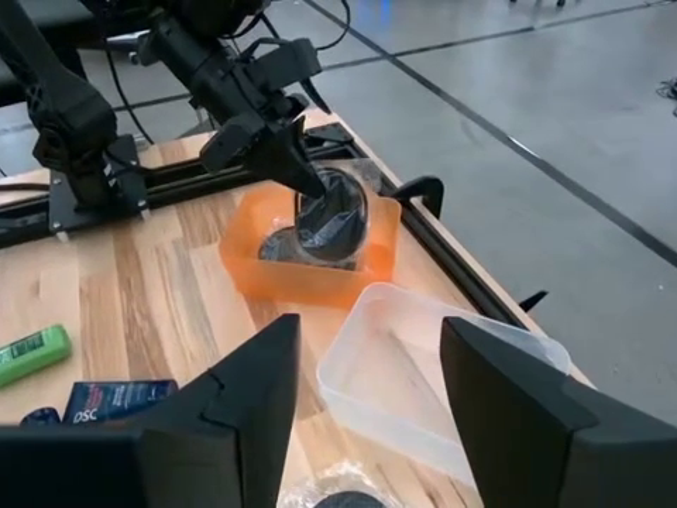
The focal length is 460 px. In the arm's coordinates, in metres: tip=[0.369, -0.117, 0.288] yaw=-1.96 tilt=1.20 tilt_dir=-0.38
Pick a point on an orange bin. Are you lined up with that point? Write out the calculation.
Orange bin: pixel (296, 282)
Where the gripper would land if it went straight down: below the picture
Offset right in the picture: about -0.049 m
Offset up in the picture: about 0.276 m
Picture right, in the arm's axes = (cos(yaw), sin(yaw)) = (cos(-1.96), sin(-1.96)) = (-0.379, -0.925)
Picture up, in the arm's axes = (-sin(yaw), cos(yaw)) = (0.925, -0.379)
Move = offset right * picture right + offset up * picture up = -0.049 * (-0.379, -0.925) + 0.276 * (0.925, -0.379) = (0.274, -0.059) m
New position = tip + move = (0.369, -0.117) + (0.274, -0.059) = (0.643, -0.176) m
Length of the move = sqrt(0.274^2 + (-0.059)^2) = 0.280 m
Lined up (within 0.02 m)? 0.280 >= 0.02, so no
